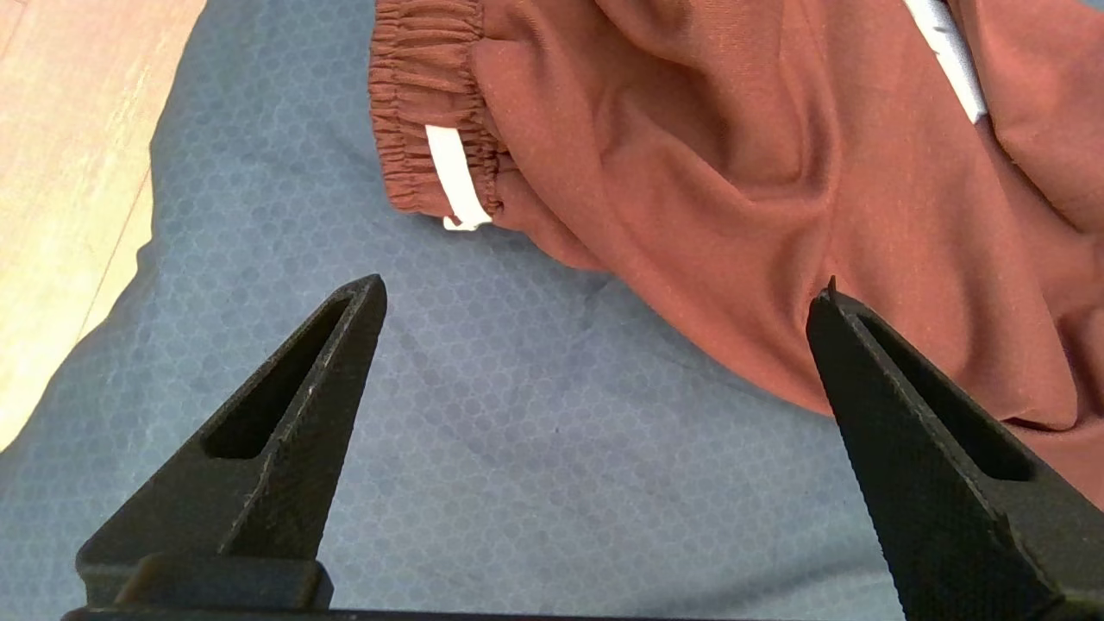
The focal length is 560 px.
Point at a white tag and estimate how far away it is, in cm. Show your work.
Pixel: (446, 147)
Edges: (449, 128), (469, 230)
Apparent size = √((469 - 449)² + (230 - 128)²) = 104 px
Actual size ≈ 3.7 cm
Distance from the camera = focal length · actual size / apparent size = 560 · 3.7 / 104 = 19.9 cm
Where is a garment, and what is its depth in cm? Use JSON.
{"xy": [730, 152], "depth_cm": 19.5}
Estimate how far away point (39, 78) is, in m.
0.732
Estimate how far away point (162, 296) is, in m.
0.206
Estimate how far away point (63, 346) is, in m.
0.705
